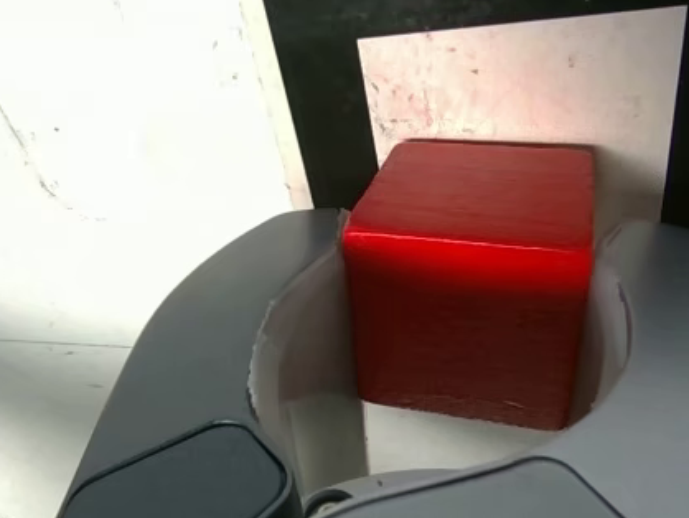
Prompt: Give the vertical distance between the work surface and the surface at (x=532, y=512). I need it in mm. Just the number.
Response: 94

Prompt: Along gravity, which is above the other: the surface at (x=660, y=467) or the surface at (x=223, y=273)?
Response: surface at (x=660, y=467)

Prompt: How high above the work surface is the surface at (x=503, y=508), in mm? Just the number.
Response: 94

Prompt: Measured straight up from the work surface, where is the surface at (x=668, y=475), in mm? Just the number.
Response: 88

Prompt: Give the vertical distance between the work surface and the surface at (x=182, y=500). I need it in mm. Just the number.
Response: 97

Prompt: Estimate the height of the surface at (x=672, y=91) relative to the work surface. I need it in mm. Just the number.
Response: 0

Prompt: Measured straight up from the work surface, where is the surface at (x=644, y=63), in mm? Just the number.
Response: 0

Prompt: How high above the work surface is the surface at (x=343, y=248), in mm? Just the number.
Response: 44

